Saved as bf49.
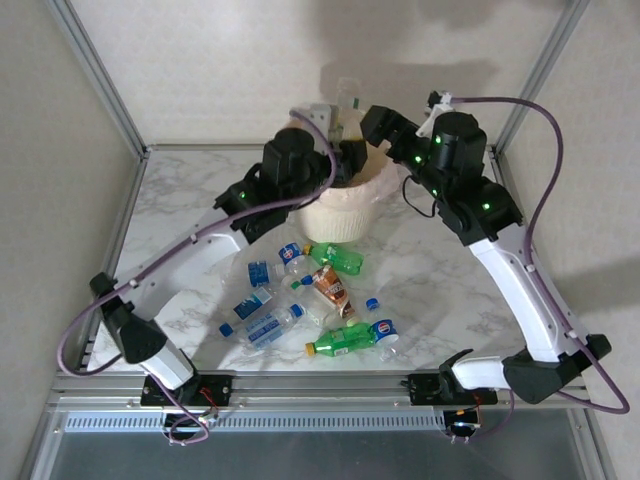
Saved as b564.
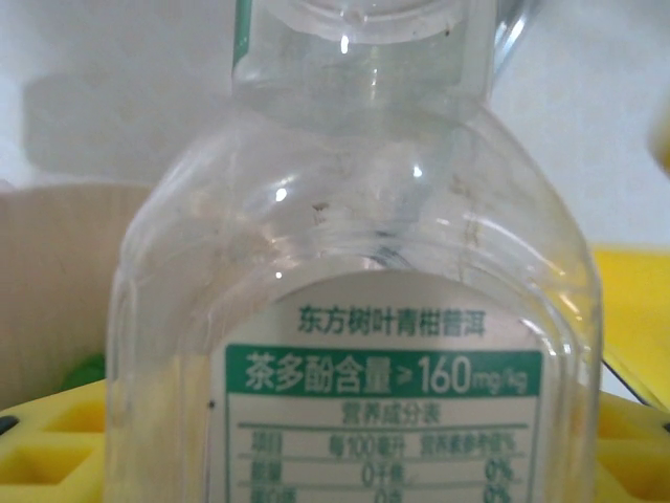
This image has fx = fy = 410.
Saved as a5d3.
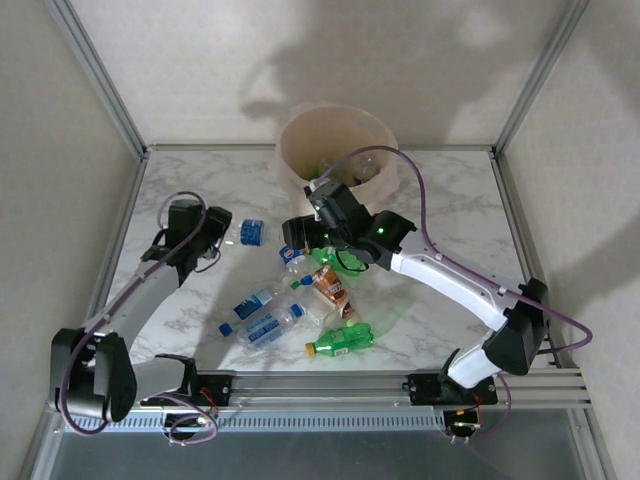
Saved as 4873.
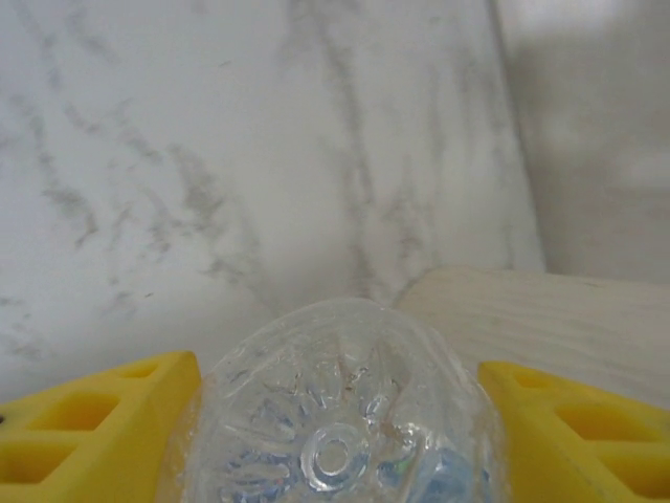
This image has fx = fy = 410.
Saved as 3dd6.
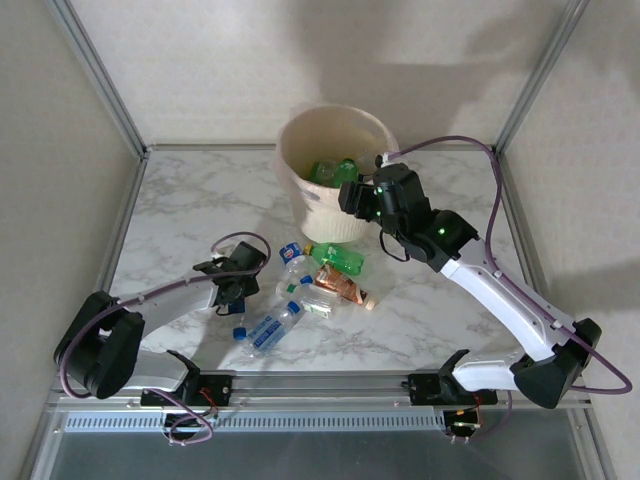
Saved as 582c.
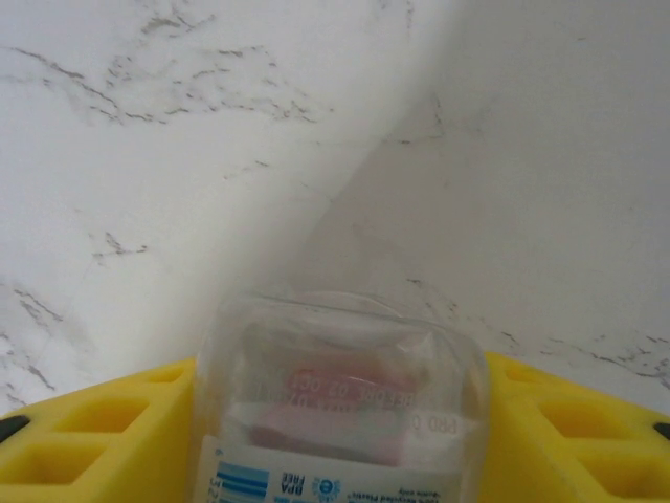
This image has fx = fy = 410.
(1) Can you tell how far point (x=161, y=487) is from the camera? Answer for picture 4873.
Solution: That's 7.7 centimeters.
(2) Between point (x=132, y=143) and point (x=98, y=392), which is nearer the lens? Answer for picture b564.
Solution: Should be point (x=98, y=392).
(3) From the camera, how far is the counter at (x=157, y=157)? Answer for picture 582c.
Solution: It's 11.1 centimeters away.
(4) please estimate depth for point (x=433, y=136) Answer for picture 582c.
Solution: 11.2 centimeters or so.
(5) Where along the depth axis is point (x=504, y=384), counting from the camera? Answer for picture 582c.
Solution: It's 7.6 centimeters away.
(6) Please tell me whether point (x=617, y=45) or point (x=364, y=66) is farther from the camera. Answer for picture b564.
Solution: That would be point (x=617, y=45).
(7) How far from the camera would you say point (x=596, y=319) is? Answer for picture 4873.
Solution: 24.1 centimeters.
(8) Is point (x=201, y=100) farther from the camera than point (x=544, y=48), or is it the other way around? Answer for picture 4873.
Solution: It would be point (x=544, y=48).
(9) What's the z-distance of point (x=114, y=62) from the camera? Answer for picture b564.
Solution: About 39.3 centimeters.
